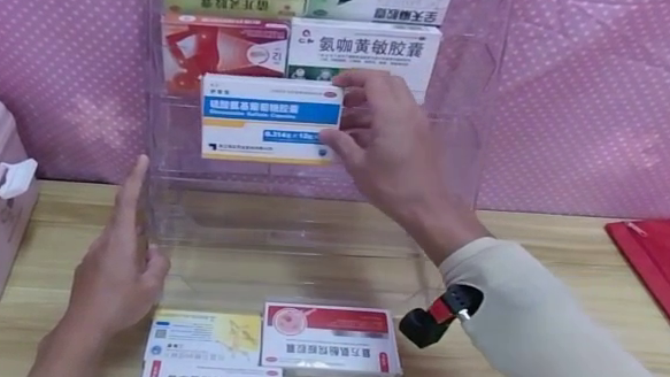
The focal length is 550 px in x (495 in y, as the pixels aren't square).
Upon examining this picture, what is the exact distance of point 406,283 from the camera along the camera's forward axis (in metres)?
0.61

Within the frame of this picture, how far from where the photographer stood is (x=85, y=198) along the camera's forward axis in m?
0.67

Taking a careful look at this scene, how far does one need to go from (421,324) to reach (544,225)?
1.402 ft

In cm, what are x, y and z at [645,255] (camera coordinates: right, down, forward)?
(37.5, 9.2, 72.1)

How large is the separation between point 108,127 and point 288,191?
0.778ft

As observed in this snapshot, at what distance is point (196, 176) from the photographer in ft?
2.27

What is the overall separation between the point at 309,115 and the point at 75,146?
1.069 feet

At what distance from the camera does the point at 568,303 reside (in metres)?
0.38

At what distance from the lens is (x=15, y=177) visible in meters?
0.53

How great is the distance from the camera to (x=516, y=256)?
397mm

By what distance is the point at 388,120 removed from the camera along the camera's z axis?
440mm

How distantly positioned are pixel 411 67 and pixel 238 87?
0.16 metres

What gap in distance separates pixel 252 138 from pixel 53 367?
0.27 m

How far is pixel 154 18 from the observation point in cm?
47.3

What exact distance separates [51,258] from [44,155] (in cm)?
16.4

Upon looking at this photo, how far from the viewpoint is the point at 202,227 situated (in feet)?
2.06

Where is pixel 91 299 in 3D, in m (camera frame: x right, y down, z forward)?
(-0.199, 0.100, 0.426)

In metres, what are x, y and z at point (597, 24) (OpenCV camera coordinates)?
(0.246, -0.171, 0.569)
